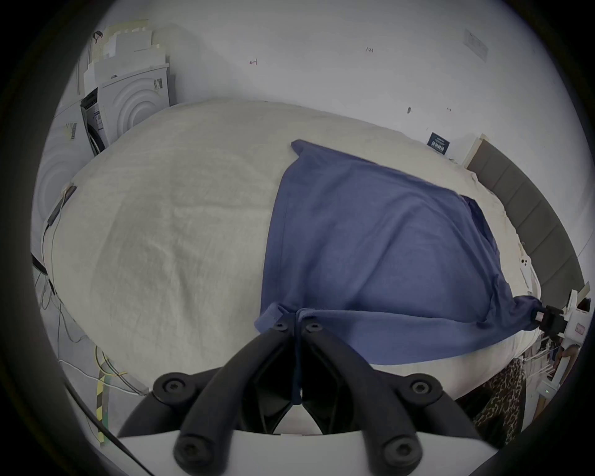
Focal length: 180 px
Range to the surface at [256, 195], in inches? The surface at [256, 195] has a depth from the camera of 10.6 inches.
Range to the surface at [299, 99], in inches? The surface at [299, 99] has a depth from the camera of 32.9 inches.
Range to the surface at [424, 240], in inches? The surface at [424, 240] has a depth from the camera of 10.7 inches.
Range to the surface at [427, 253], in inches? The surface at [427, 253] has a depth from the camera of 10.0 inches.
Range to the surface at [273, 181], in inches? The surface at [273, 181] has a depth from the camera of 11.6 inches.
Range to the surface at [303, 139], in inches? The surface at [303, 139] has a depth from the camera of 16.9 inches.
